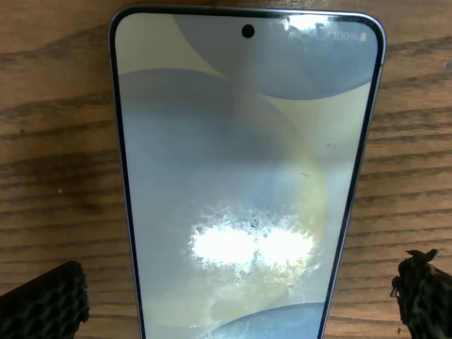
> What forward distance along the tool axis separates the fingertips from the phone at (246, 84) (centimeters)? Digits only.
2.0
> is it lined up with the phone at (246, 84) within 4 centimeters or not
No.
